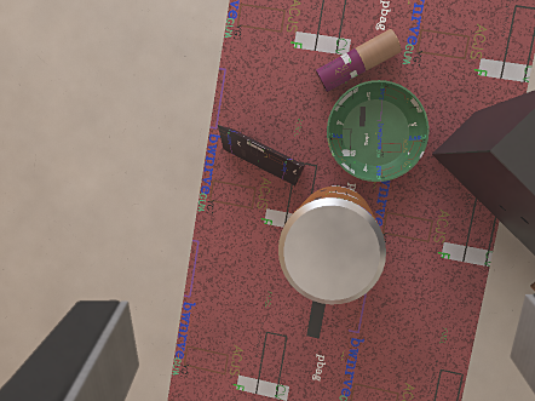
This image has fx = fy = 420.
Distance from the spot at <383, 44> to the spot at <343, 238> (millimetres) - 176 mm
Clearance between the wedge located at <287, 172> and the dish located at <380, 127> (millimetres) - 26 mm
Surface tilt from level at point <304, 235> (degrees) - 0°
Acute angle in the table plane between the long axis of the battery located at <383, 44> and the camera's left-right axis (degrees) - 28°
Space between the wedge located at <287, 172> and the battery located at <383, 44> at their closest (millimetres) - 65 mm
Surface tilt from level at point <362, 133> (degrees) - 0°
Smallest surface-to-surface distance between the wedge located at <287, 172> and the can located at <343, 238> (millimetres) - 16 mm
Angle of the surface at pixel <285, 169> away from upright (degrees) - 24°
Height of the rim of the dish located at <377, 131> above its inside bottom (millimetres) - 19 mm
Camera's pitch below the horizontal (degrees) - 78°
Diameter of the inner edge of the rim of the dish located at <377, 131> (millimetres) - 80 mm
